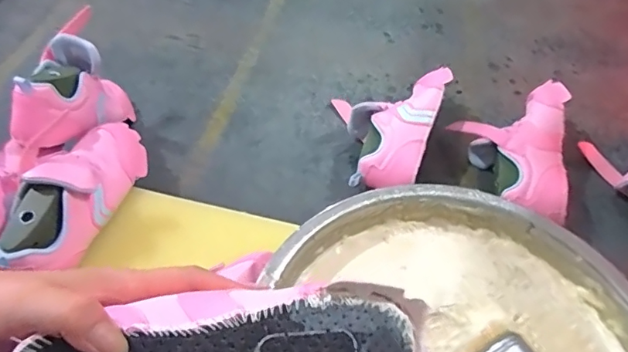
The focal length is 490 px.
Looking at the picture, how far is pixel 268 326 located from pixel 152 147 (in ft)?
1.58

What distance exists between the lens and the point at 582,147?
719mm

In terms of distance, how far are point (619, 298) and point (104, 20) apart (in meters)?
0.82

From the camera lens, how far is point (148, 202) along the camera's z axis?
1.840 feet

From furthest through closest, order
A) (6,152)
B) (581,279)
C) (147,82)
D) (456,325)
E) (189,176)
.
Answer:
(147,82) > (189,176) > (6,152) > (581,279) > (456,325)

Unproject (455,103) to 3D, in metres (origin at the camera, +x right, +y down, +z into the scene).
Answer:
(0.219, -0.114, 0.780)

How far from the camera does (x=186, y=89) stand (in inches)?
29.42

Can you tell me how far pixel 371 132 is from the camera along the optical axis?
647 millimetres

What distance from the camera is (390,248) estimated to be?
19.55 inches

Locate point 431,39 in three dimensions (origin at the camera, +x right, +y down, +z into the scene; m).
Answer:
(0.201, -0.236, 0.862)

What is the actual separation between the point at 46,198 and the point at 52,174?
0.079 ft

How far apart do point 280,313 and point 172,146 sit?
0.48 m

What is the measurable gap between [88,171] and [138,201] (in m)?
0.07

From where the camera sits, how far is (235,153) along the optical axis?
67.5cm

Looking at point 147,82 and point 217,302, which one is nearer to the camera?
point 217,302

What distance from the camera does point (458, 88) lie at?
2.608ft

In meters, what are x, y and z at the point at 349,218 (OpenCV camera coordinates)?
(0.033, 0.041, 0.474)

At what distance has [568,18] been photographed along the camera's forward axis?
3.080 ft

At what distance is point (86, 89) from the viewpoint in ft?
1.91

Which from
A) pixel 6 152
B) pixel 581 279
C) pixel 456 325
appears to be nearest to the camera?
pixel 456 325

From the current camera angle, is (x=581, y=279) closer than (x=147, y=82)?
Yes

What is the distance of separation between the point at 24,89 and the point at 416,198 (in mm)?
420

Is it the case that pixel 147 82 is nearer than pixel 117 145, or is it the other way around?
pixel 117 145
